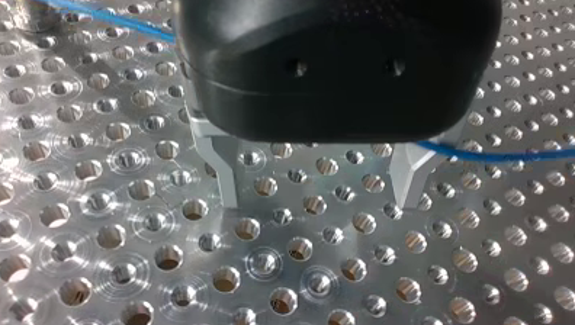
- depth from camera for the spot at pixel (x=533, y=208)
- 188 millimeters.
- Compute the norm of the vector from the spot at pixel (x=533, y=208) to the spot at pixel (x=257, y=203).
- 119 millimeters.
- Tell me how far it is between the spot at pixel (x=161, y=87) and the spot at pixel (x=567, y=298).
- 180 millimeters.
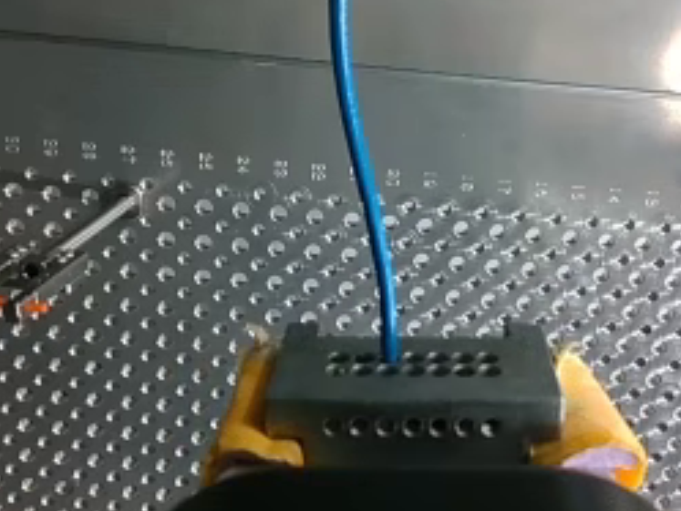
- depth from camera for the spot at pixel (x=570, y=244)
- 443 millimeters.
- Compute the norm of the vector from the spot at pixel (x=570, y=244) to the spot at pixel (x=521, y=225).
- 30 millimeters.
- Tell me how far it is between the spot at pixel (x=64, y=258) and the spot at pixel (x=425, y=36).
- 203 millimeters.
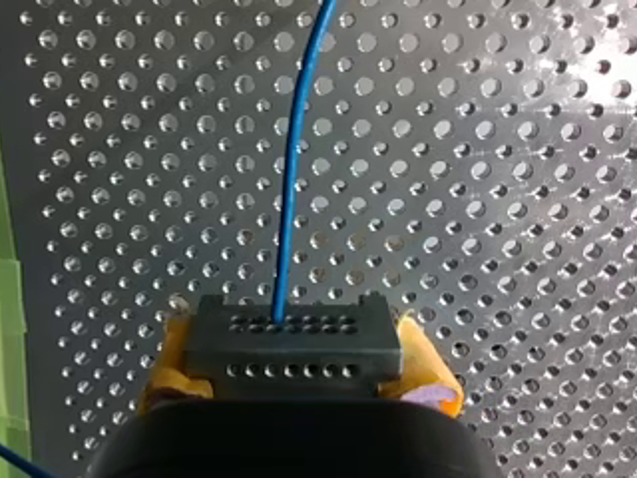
- depth from camera for the spot at pixel (x=237, y=122)
- 307 millimeters.
- Compute the norm of the vector from the spot at pixel (x=60, y=355) to the spot at pixel (x=24, y=281).
- 49 millimeters.
- Tell me how far it is between the spot at pixel (x=237, y=122) and the spot at pixel (x=188, y=54).
- 41 millimeters.
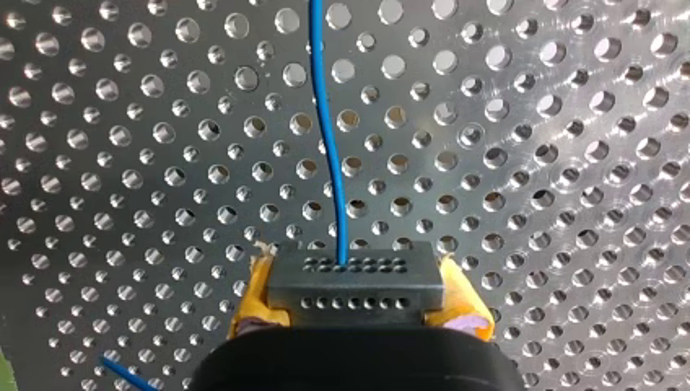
- depth from camera for the spot at pixel (x=459, y=375)
- 74 millimeters.
- Compute the norm of the vector from the spot at pixel (x=604, y=206) to the spot at pixel (x=139, y=62).
- 204 millimeters.
- Tell me how far it is between the spot at pixel (x=459, y=375) and the spot at pixel (x=140, y=197).
- 191 millimeters.
